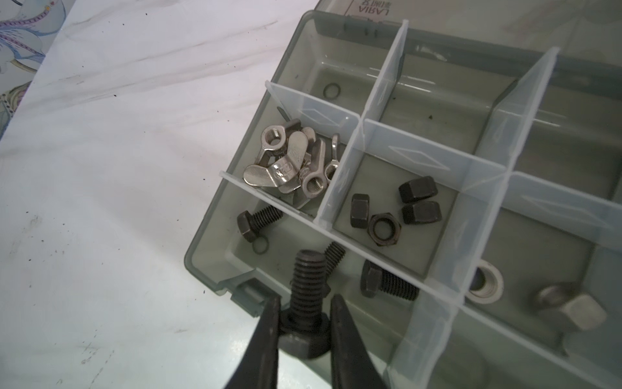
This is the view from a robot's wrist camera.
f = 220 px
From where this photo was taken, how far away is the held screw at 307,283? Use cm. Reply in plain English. Seen from the camera, the held screw at 307,283 lies at a depth of 8.6 centimeters.
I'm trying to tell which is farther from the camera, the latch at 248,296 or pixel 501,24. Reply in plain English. Between the latch at 248,296 and pixel 501,24, the one lying at greater depth is pixel 501,24.
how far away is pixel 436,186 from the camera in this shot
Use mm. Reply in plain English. Pixel 436,186 sits 156 millimeters from the camera.
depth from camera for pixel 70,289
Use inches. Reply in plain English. Looking through the camera, pixel 70,289 is about 9.4 inches away.
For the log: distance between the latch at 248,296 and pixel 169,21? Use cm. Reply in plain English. Pixel 169,21 lies at a distance from the latch at 248,296 of about 33.4 centimeters.
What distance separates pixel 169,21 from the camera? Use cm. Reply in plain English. The camera sees pixel 169,21 at a depth of 28.5 centimeters.
